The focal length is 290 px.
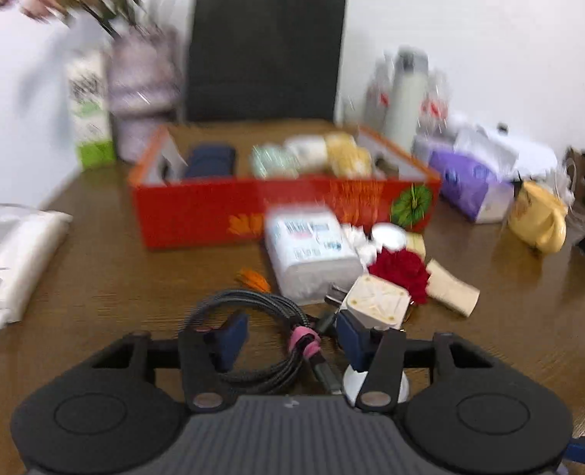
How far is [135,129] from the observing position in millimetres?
410

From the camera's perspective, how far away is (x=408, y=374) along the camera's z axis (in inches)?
6.73

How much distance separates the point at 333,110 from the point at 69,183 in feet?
1.529

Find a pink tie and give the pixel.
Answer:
[304, 340]

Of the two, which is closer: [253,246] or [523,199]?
[253,246]

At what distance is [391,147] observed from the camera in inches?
15.16

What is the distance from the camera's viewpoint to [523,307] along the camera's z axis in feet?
0.744

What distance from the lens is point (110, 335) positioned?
173 mm

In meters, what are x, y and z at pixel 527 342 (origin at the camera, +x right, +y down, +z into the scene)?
(0.220, 0.096, 0.189)

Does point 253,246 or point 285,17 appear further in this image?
point 285,17

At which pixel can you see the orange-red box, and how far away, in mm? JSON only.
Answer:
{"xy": [203, 210], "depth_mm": 239}

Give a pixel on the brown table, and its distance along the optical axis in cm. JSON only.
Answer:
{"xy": [102, 276], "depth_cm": 21.9}

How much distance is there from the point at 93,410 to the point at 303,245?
0.595 feet

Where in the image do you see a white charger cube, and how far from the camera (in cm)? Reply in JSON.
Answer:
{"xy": [376, 299], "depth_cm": 18.7}

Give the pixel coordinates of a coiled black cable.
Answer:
(253, 315)

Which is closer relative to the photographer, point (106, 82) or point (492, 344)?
point (492, 344)

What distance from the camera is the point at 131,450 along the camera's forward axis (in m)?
0.038

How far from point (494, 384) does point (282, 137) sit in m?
0.434

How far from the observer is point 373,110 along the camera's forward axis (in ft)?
1.745

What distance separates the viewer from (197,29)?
1.123 feet

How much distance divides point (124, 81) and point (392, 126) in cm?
46.8

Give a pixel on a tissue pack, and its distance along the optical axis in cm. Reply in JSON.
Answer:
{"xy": [310, 249], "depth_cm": 21.1}

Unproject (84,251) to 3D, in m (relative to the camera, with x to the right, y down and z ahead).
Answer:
(-0.217, 0.013, 0.244)
